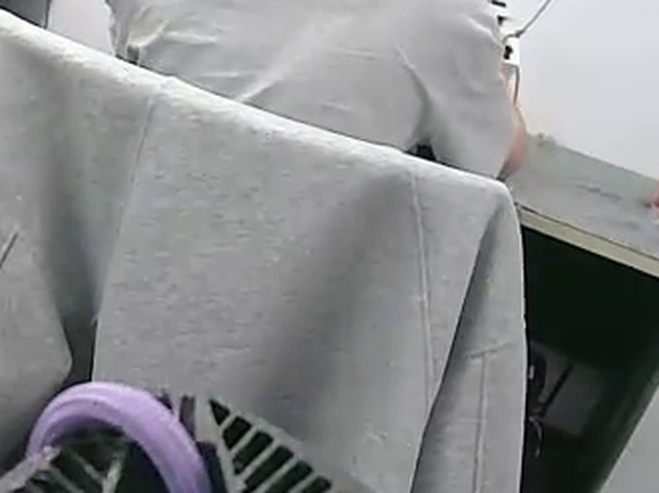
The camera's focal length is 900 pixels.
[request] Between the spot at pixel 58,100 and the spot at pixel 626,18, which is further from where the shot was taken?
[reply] the spot at pixel 626,18
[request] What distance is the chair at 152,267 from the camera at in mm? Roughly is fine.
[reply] 655 mm
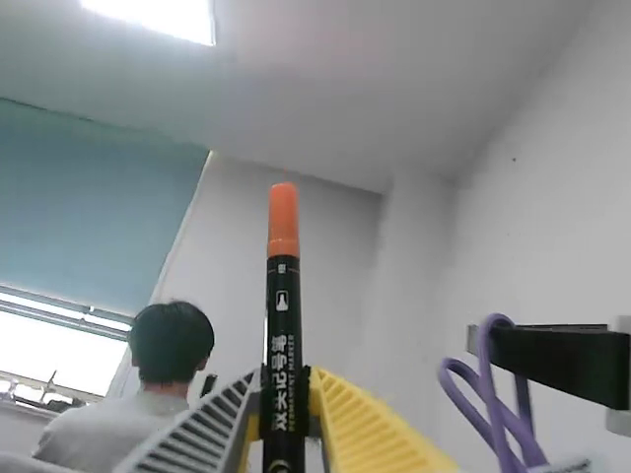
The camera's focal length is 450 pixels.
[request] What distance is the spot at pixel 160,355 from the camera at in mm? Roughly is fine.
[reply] 1144 mm
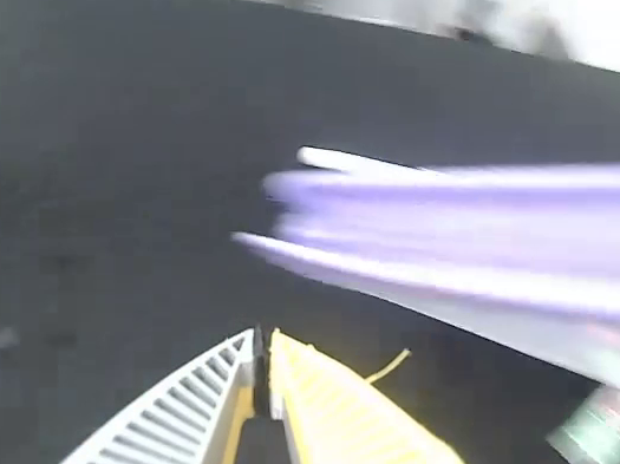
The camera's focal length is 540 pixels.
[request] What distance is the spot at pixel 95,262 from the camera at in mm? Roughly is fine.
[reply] 261 mm
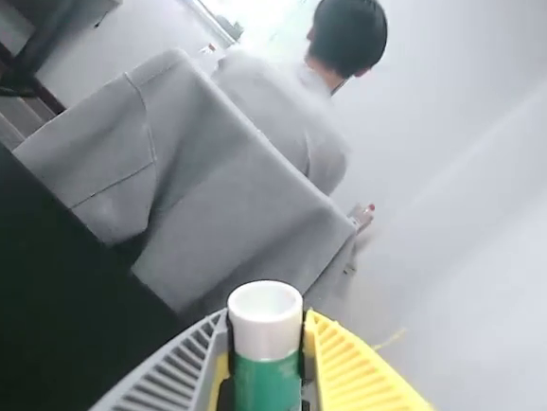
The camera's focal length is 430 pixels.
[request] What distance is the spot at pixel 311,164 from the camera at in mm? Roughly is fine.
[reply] 946 mm
